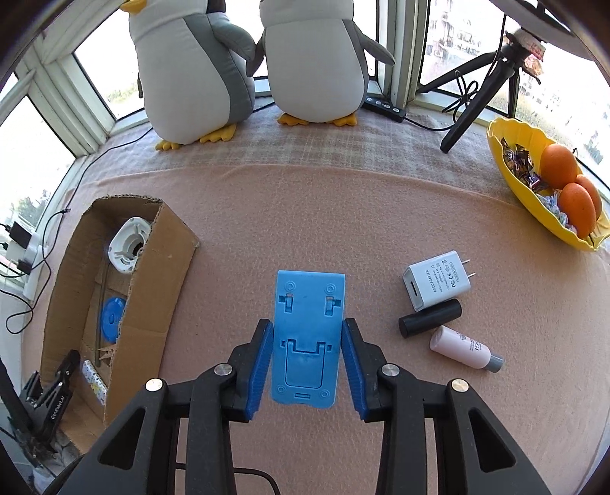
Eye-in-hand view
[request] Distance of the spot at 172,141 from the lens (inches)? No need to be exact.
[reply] 11 inches
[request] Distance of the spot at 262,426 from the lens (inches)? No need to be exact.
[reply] 6 inches
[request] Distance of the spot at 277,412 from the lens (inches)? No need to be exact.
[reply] 6 inches
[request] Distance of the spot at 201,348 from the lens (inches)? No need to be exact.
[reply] 7 inches
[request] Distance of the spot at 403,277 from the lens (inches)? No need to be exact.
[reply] 7 inches
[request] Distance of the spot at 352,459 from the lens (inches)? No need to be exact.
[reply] 5 inches
